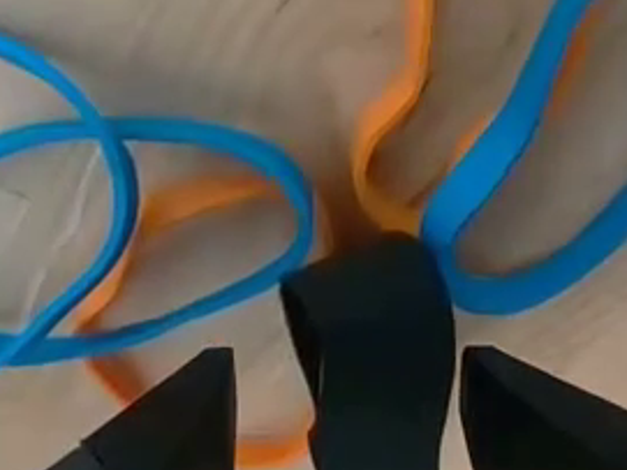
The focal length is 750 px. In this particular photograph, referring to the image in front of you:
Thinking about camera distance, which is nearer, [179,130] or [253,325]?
[179,130]

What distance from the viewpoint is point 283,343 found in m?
0.13

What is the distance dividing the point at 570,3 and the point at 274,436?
0.09 m

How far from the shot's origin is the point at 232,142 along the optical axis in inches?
4.08

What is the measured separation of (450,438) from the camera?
5.89 inches

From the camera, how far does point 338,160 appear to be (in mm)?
110

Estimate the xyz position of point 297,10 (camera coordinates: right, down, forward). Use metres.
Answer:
(-0.002, -0.029, 0.098)

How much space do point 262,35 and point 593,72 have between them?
4.6 centimetres

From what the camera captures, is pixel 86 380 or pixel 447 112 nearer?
pixel 447 112

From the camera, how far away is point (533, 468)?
0.271 feet

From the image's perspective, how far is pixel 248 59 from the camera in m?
0.10

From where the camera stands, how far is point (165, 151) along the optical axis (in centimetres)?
10.8

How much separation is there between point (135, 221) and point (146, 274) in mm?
12

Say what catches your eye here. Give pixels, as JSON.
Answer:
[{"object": "black rubber band", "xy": [373, 369]}]

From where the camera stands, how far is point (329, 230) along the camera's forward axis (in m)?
0.12

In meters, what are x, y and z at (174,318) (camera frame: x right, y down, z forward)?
(-0.023, 0.014, 0.121)

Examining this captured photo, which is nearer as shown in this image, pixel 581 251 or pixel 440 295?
pixel 440 295

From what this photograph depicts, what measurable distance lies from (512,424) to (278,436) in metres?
0.07
